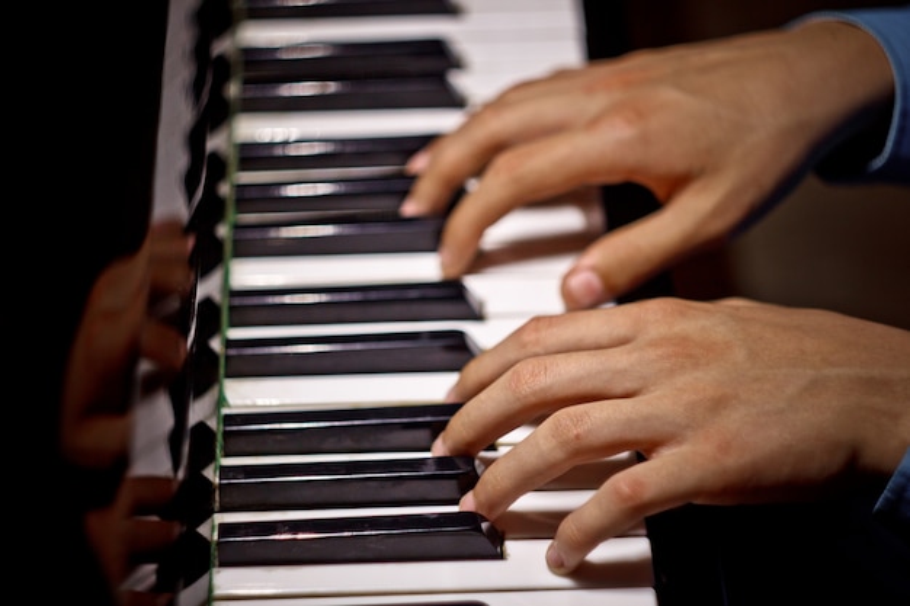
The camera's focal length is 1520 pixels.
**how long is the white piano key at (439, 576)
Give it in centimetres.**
Taking its longest dimension, the white piano key at (439, 576) measures about 14.5 cm.

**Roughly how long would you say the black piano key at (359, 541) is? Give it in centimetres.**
Tip to tip, the black piano key at (359, 541) measures about 9.5 cm.

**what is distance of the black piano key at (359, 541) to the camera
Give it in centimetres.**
The distance from the camera to the black piano key at (359, 541) is 50.6 cm.

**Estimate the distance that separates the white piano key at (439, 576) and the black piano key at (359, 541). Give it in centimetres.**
Measured point to point, the white piano key at (439, 576) and the black piano key at (359, 541) are 2.9 cm apart.

